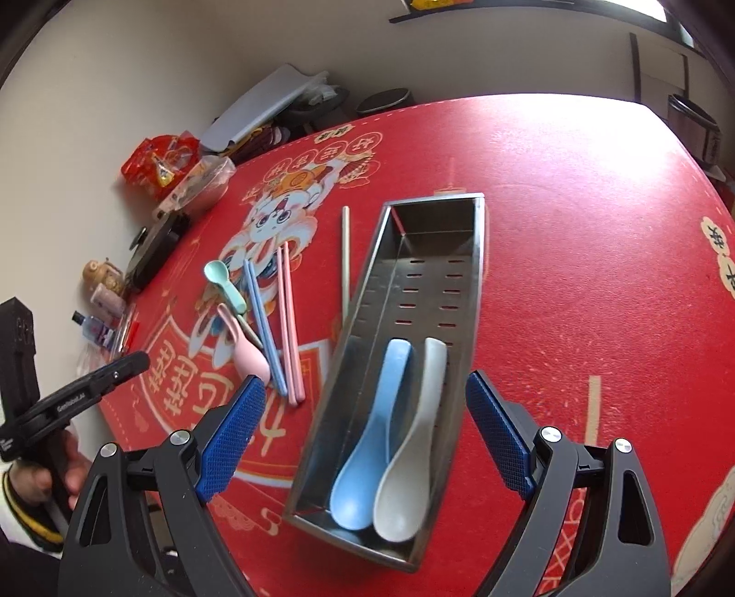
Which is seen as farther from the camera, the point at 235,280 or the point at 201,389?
the point at 235,280

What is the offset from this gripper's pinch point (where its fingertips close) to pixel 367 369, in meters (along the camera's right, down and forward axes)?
(0.003, 0.015, 0.097)

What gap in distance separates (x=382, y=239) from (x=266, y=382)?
0.175m

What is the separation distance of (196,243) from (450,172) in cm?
54.1

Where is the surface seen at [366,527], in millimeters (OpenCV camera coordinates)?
(3, 148, 147)

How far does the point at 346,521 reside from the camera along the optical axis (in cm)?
15.2

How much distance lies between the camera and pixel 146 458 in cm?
5.8

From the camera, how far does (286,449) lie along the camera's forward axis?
21.7cm

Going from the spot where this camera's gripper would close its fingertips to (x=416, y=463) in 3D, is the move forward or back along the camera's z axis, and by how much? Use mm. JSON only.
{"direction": "forward", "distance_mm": 31}

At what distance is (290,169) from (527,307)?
1.676 feet

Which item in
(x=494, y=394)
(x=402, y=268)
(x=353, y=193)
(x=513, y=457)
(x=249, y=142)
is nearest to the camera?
(x=513, y=457)

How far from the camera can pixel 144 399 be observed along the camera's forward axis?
1.162 feet

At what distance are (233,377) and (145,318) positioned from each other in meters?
0.405

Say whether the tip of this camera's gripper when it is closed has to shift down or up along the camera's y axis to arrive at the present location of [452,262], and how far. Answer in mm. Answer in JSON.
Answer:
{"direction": "up", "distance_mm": 75}

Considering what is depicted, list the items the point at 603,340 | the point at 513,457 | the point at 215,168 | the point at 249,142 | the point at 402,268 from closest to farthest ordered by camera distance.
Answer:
1. the point at 513,457
2. the point at 603,340
3. the point at 402,268
4. the point at 215,168
5. the point at 249,142

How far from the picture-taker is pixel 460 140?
0.342 m

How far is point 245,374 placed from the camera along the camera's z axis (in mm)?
263

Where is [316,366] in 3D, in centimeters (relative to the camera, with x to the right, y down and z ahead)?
(-4.1, 5.5, 25.0)

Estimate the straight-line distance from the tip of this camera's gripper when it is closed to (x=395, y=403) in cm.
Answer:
7.8

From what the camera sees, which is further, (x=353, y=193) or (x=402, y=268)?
(x=353, y=193)

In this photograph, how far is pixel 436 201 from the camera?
240 mm

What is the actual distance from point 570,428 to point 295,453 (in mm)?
212

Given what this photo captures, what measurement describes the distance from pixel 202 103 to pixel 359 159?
1022mm

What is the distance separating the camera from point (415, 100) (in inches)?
39.49

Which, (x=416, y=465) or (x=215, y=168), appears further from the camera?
(x=215, y=168)

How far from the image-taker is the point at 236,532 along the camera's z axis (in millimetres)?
186

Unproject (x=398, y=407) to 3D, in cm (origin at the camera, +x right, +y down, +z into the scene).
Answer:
(2.6, 7.4, 19.4)
